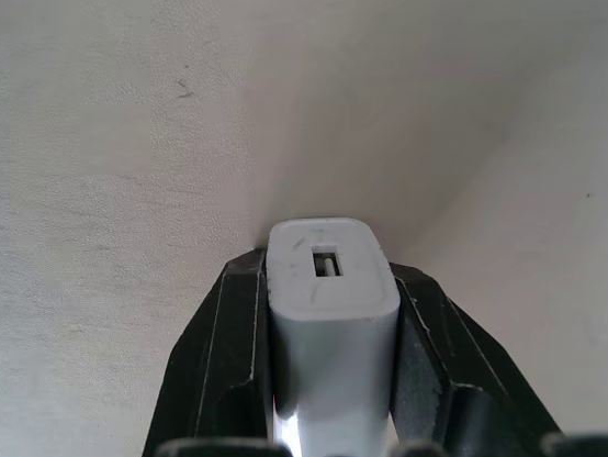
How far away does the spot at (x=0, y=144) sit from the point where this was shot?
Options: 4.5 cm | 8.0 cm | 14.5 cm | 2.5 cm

8.0 cm

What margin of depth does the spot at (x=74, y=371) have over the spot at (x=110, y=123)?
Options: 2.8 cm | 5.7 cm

2.8 cm

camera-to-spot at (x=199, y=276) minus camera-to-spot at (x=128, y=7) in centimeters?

2.7 cm

